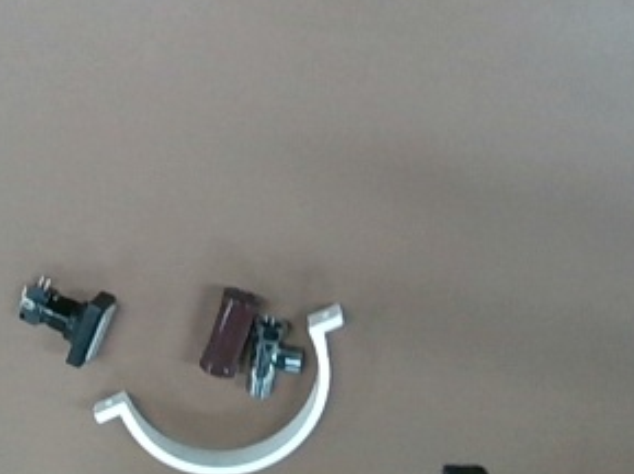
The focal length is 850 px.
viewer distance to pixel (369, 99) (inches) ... 23.7
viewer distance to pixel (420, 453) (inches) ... 26.9
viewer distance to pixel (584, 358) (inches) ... 26.6
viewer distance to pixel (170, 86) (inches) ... 23.0
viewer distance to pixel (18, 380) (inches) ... 24.8
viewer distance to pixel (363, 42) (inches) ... 23.3
